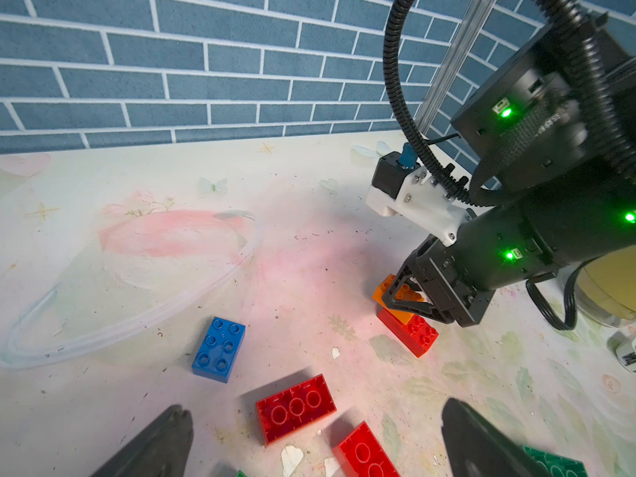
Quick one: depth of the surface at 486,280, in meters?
0.201

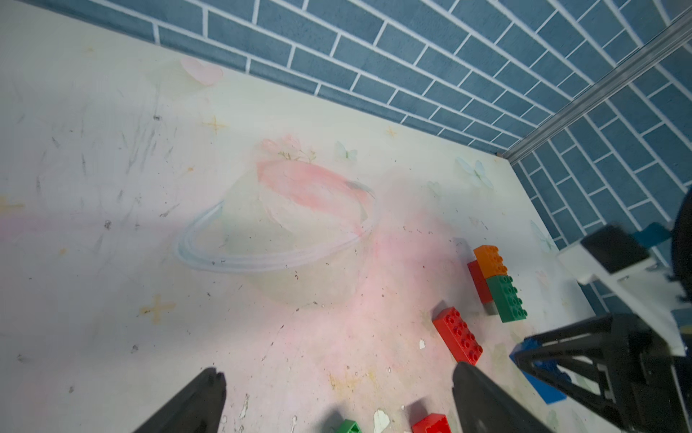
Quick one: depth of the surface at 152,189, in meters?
0.240

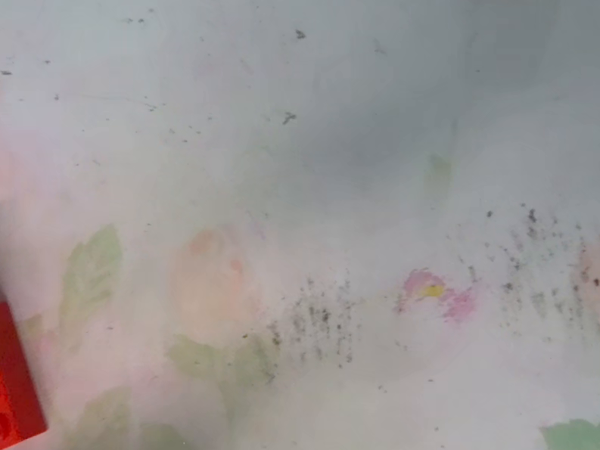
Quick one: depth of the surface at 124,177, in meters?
0.237

